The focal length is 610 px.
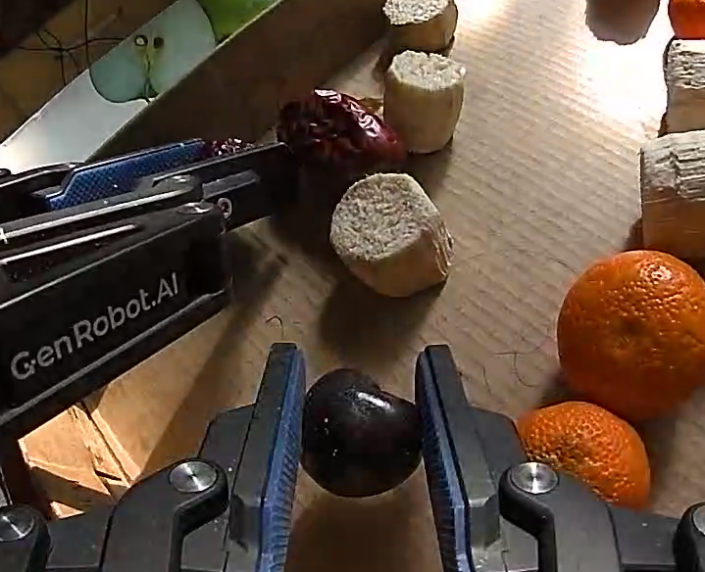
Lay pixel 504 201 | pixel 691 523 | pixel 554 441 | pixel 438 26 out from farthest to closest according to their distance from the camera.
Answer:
pixel 438 26 > pixel 504 201 > pixel 554 441 > pixel 691 523

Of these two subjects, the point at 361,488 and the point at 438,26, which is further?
the point at 438,26

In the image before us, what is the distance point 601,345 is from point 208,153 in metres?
0.126

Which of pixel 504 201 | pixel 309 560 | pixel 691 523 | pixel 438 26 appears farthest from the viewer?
pixel 438 26

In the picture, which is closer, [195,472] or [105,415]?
[195,472]

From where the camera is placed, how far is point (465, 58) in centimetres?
19.5

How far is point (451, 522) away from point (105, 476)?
103 mm

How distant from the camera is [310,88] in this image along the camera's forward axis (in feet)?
0.683

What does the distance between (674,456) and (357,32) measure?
0.176 meters

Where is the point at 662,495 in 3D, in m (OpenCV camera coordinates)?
(0.067, 0.048, 0.115)

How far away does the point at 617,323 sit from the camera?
109 mm

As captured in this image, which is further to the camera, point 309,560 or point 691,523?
point 309,560

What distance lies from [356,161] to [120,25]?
5.101 feet

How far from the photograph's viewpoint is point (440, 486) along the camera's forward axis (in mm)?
87

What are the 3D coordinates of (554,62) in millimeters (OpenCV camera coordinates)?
(68, -73, 182)

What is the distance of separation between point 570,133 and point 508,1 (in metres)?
0.074

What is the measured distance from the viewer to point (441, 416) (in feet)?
0.321

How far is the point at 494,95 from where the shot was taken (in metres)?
0.182

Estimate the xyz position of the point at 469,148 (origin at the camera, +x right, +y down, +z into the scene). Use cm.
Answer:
(3.5, -4.1, 17.4)

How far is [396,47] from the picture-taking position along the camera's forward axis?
20.1 cm

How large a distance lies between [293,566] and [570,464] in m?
0.070

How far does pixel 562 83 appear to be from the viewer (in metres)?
0.177

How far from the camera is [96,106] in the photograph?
0.225m
